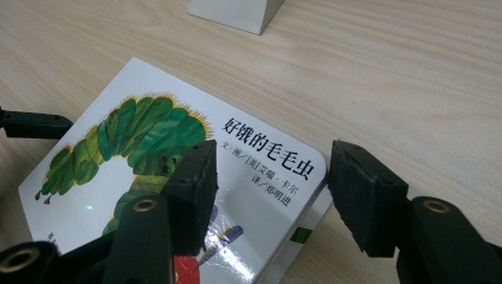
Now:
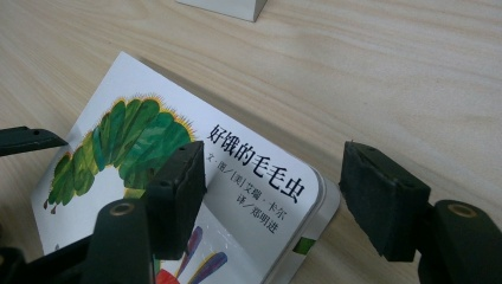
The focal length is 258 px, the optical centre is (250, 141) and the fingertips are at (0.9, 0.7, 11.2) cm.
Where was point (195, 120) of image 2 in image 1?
[210, 114]
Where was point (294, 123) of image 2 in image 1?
[294, 117]
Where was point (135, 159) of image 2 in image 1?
[146, 149]
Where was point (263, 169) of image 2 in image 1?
[276, 154]
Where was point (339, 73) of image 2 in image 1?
[332, 79]
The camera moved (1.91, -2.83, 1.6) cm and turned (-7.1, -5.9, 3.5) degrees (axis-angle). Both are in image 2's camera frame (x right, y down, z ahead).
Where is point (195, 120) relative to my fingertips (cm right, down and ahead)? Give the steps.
In image 1: (210, 114)
Lens distortion: small
Without the rotation = (210, 114) rotated by (7.1, 5.9, -3.5) degrees = (234, 83)
Shift in x = 234 − 195 = 39 px
Pixels from centre = 234 − 250 = -16 px
Depth = (focal length × move right − pixels from centre × move ahead) / shift = (258 × 1.91 − (-16) × 1.6) / 39 = (492.78 − (-25.6)) / 39 = 518.38 / 39 = 13.3 cm
Right of the camera = (x − centre x) × depth / focal length = (195 − 250) × 13.3 / 258 = -2.8 cm
Down from the camera = (y − centre y) × depth / focal length = (120 − 141) × 13.3 / 258 = -1.1 cm
From the fingertips = (right, down, depth) − fingertips = (-2.8, -1.1, 13.3) − (0.9, 0.7, 11.2) = (-3.7, -1.8, 2.1) cm
Is that point where the fingertips would close? no
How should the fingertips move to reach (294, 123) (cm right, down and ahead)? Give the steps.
In image 1: (294, 117)
Lens distortion: small
Without the rotation = (294, 117) rotated by (7.1, 5.9, -3.5) degrees = (321, 80)
Shift in y = 80 − 123 = -43 px
Pixels from centre = 80 − 141 = -61 px
Depth = (focal length × move down − pixels from centre × move ahead) / shift = (258 × (-2.83) − (-61) × 1.6) / (-43) = (-730.14 − (-97.6)) / (-43) = -632.54 / (-43) = 14.7 cm
Right of the camera = (x − centre x) × depth / focal length = (294 − 250) × 14.7 / 258 = 2.5 cm
Down from the camera = (y − centre y) × depth / focal length = (123 − 141) × 14.7 / 258 = -1.0 cm
From the fingertips = (right, down, depth) − fingertips = (2.5, -1.0, 14.7) − (0.9, 0.7, 11.2) = (1.6, -1.7, 3.5) cm
Is that point where the fingertips would close? no
